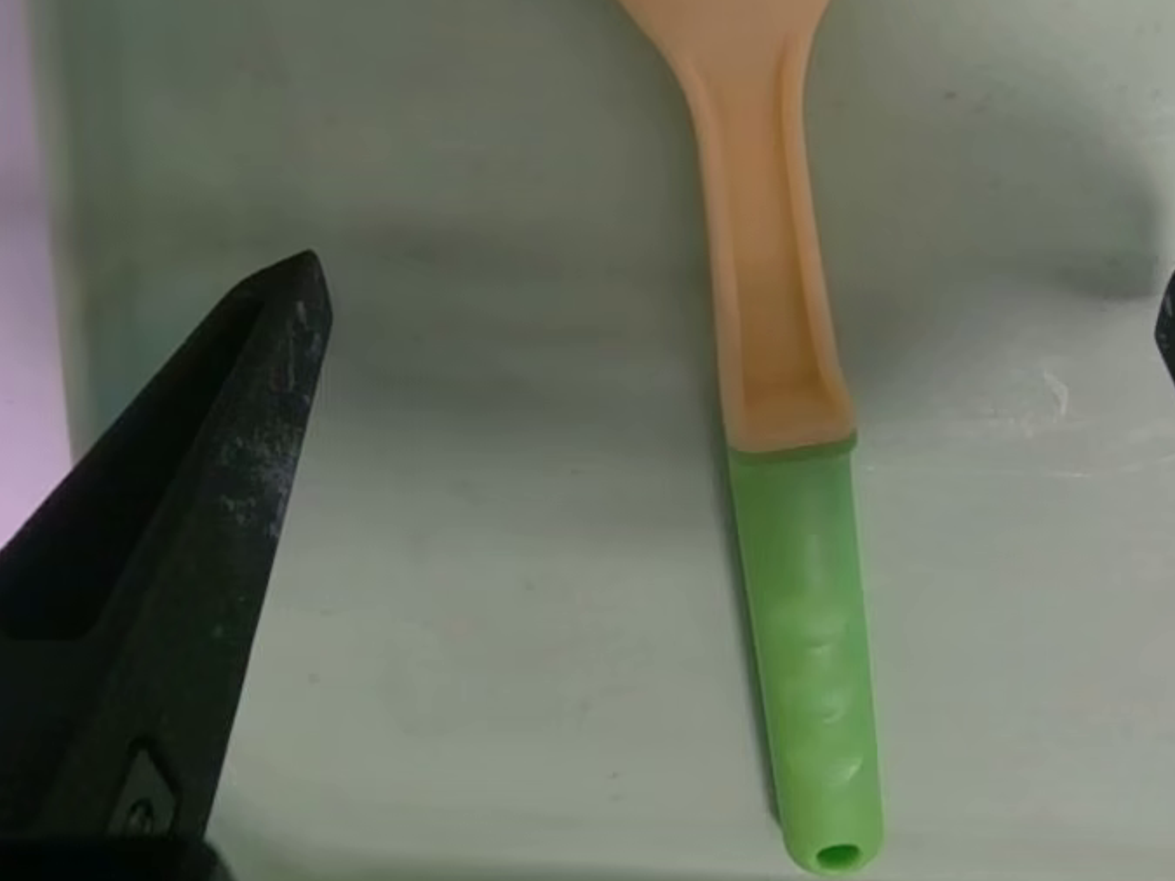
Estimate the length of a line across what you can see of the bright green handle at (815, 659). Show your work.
Real size ≈ 1.4 cm
Edges: (758, 664), (867, 655)
Apparent size = √((867 - 758)² + (664 - 655)²) = 109 px
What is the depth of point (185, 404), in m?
0.096
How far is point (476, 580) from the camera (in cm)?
14.7
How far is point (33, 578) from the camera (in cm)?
7.9
